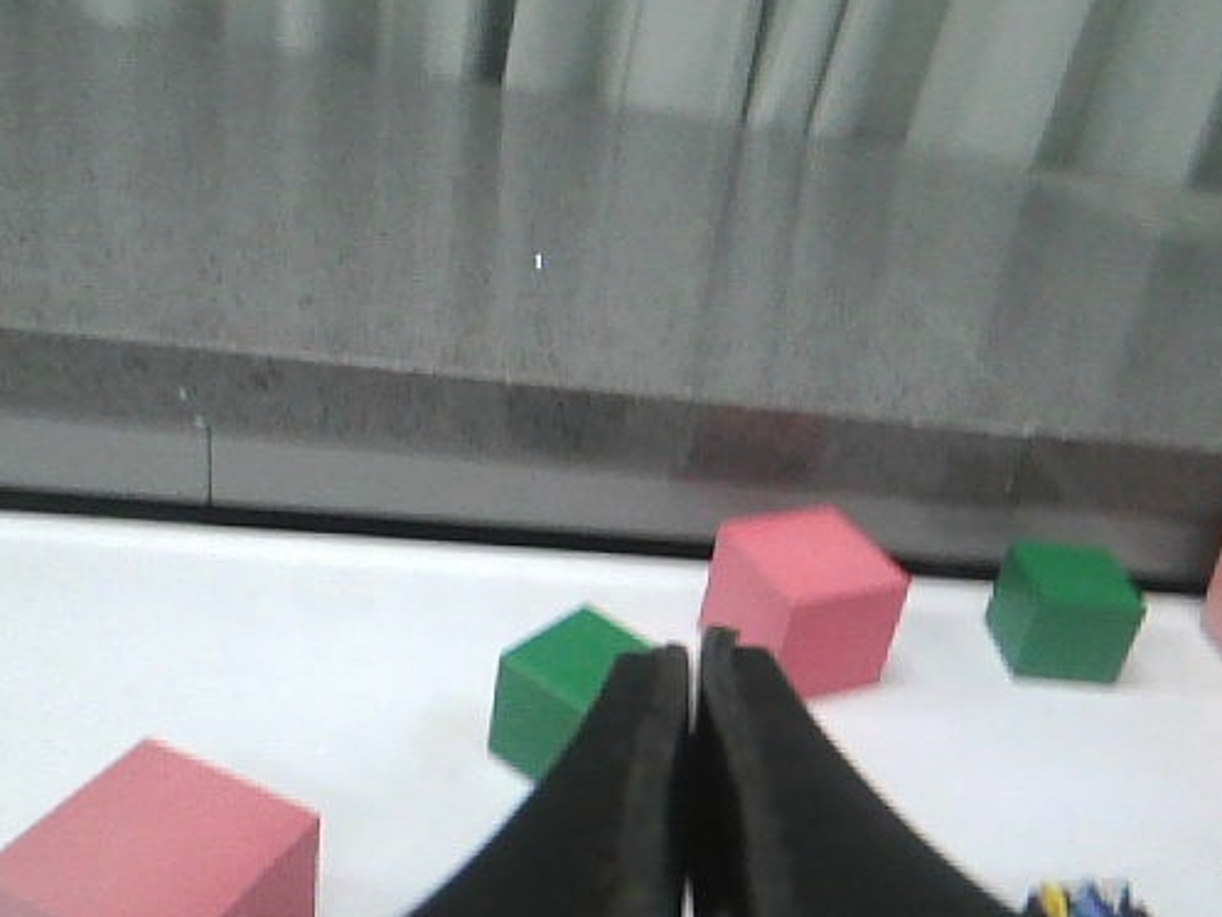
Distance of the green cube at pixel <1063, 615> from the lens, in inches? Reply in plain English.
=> The estimated depth of the green cube at pixel <1063, 615> from the camera is 21.1 in.
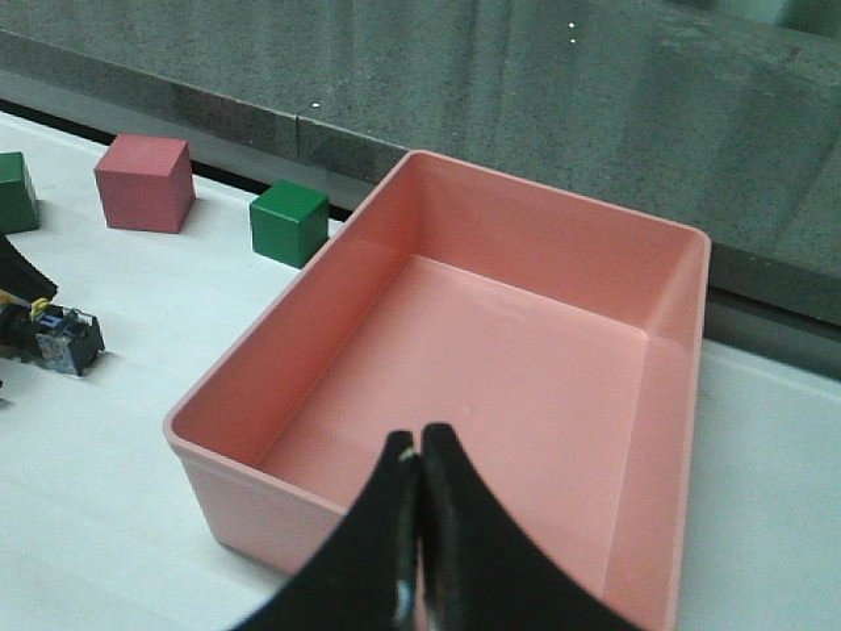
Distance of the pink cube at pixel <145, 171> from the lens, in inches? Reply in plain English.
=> The estimated depth of the pink cube at pixel <145, 171> from the camera is 21.1 in.
